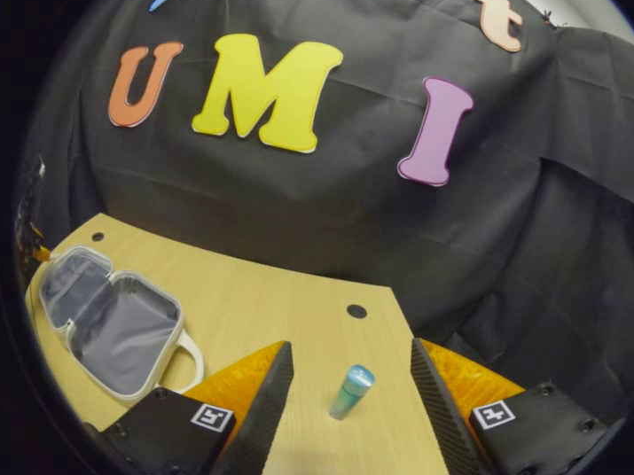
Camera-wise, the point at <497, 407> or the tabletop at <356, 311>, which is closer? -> The point at <497, 407>.
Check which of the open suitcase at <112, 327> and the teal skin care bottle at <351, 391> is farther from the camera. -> The open suitcase.
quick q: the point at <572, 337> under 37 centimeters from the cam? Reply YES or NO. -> NO.
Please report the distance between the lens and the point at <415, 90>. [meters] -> 0.607 meters.
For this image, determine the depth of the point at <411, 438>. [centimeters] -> 38.6 centimeters.
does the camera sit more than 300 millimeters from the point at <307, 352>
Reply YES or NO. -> YES.
